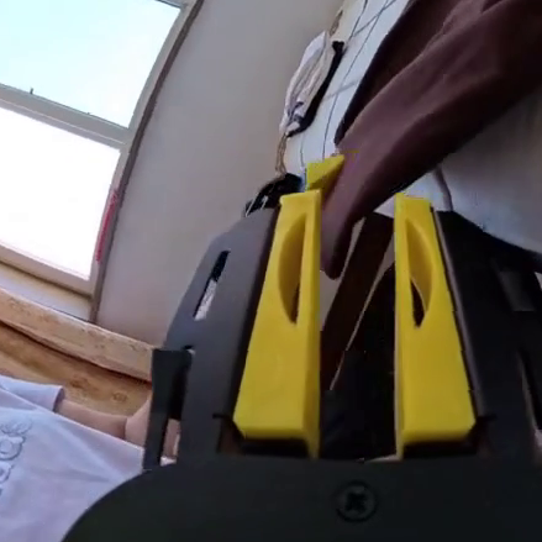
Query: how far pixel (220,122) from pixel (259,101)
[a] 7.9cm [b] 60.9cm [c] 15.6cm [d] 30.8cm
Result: [c]
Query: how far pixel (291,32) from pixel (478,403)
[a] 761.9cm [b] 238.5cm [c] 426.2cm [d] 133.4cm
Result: [d]
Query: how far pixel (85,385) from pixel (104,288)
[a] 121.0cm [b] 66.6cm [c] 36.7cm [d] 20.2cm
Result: [c]
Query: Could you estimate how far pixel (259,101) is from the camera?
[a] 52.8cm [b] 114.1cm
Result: [b]
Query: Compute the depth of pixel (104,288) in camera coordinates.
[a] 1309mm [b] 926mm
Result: [a]
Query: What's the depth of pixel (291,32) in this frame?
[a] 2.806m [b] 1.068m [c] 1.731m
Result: [b]
